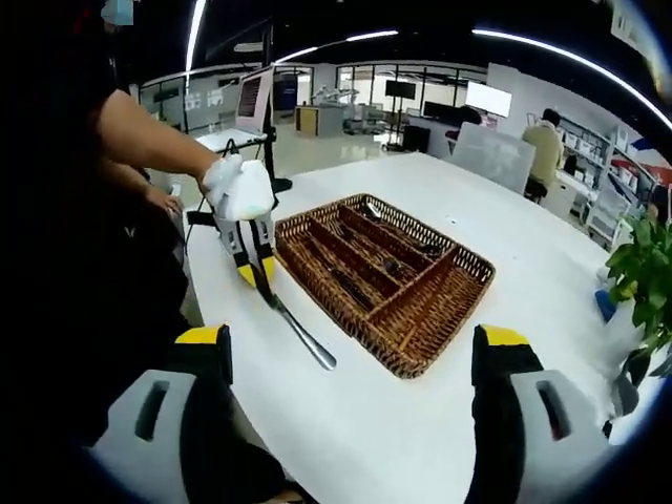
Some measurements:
[INFO] 3D dist point <231, 77> to point <402, 148>: 5019 mm
[INFO] 3D dist point <270, 280> to point <441, 312>: 273 mm
[INFO] 3D dist point <473, 246> to point <477, 204>: 271 mm
[INFO] more distant of point <293, 81> / point <402, 148>: Point <293, 81>
[INFO] sensor-to-point <231, 77> distance: 4354 mm
[INFO] point <441, 312> distance to camera: 314 mm
[INFO] deeper of point <473, 246> and point <477, 204>: Point <477, 204>
[INFO] camera range to point <270, 280>: 325 mm
